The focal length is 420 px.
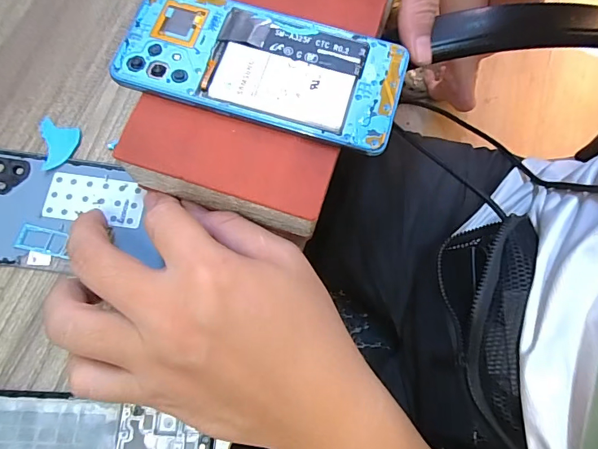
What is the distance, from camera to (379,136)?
0.227 metres

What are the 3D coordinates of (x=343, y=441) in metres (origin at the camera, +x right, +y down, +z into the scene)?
(0.020, 0.099, 0.193)

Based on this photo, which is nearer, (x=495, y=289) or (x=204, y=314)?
(x=204, y=314)

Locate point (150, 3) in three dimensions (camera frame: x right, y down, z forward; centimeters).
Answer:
(-8.7, -12.9, 24.8)

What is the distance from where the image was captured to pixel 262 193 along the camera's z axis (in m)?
0.224

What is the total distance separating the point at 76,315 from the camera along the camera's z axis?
0.596 feet

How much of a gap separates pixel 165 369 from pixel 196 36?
0.593 feet

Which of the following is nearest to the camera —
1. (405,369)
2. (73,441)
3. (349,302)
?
(73,441)

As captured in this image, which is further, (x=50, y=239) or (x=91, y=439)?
(x=50, y=239)

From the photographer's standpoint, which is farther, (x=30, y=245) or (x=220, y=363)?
(x=30, y=245)

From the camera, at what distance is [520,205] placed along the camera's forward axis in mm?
401

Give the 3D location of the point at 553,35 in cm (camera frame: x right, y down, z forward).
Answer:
(25.1, -18.7, 41.8)

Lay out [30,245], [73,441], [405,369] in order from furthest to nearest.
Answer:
[405,369]
[30,245]
[73,441]

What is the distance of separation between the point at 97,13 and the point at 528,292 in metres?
0.367

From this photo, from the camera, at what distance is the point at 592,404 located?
251 mm

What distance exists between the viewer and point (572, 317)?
0.895 ft

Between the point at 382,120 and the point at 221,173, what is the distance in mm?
92

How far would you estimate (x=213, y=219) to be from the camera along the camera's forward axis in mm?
235

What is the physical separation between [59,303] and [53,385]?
2.94 inches

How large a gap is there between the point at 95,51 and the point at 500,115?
43.83 inches

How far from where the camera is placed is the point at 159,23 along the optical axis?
0.242 metres

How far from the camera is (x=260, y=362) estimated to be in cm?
18.7

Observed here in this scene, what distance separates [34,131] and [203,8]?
13.5 centimetres
